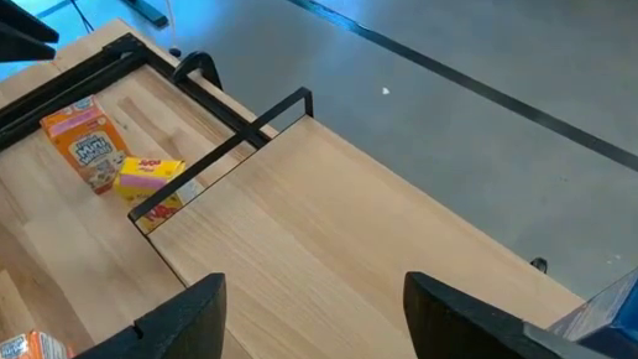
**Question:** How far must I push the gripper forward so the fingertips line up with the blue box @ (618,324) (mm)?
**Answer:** 36 mm

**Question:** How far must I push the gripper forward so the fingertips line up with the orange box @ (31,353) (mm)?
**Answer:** 175 mm

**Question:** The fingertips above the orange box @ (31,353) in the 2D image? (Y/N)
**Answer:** Y

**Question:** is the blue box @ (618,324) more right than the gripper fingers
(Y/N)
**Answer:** Y

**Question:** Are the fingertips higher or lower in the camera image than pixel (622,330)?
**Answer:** higher

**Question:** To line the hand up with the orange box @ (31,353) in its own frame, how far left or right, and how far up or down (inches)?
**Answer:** left 8.7 in, down 6.5 in

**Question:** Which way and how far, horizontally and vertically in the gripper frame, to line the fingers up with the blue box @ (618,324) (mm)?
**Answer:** right 121 mm, down 38 mm

